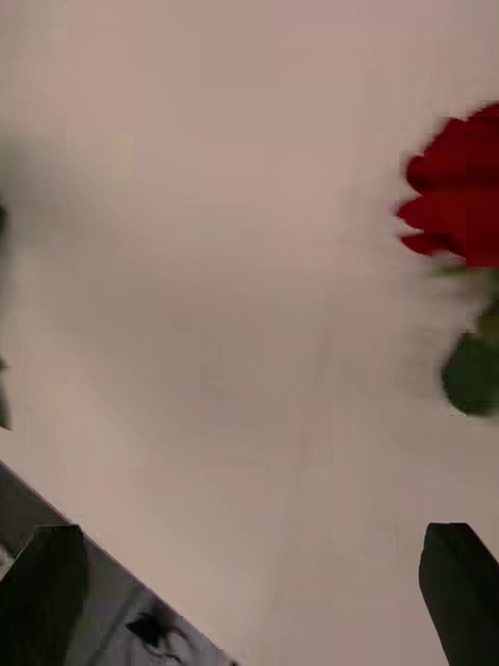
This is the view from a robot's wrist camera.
### camera to the spot at pixel (296, 354) distance pls
(Unit: mm)
279 millimeters

### How far does the spot at pixel (175, 438) lie from the point of view of this shot? (Unit: mm)
370 millimeters

### Tell me how far into the scene the spot at pixel (429, 136) sits, measured from the camera. (Unit: mm)
209 millimeters

### Depth to the spot at pixel (330, 456), please. (Unit: mm)
278 millimeters

### depth of the spot at pixel (475, 455)
(Unit: mm)
224 millimeters

### Now find how far the spot at pixel (296, 354) is from the spot at pixel (429, 136). (Unit: mm)
148 millimeters

### Estimate how far from the lens the spot at pixel (298, 10) is. (Unit: mm)
237 millimeters

### Judging from the image, how far is the spot at pixel (175, 438) from the spot at pixel (298, 10)? (Unit: mm)
328 millimeters

